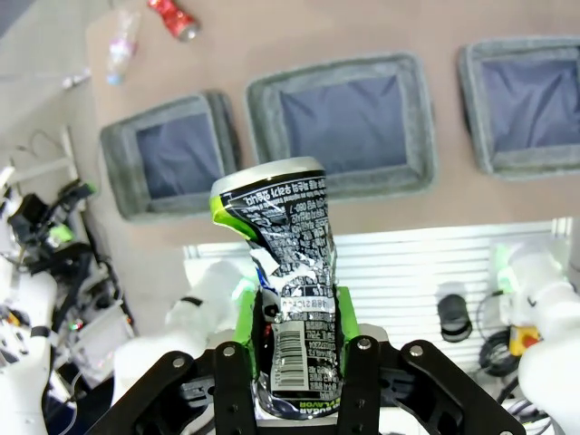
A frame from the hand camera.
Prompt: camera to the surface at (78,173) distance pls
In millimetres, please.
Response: ~1928 millimetres

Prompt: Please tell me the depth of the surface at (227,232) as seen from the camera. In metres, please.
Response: ~0.702 metres

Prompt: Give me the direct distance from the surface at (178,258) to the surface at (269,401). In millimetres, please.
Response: ~1930 millimetres

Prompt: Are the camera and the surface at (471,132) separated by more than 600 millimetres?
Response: no

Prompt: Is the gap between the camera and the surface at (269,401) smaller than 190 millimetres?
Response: yes

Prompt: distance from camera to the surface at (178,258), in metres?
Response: ~1.929 metres

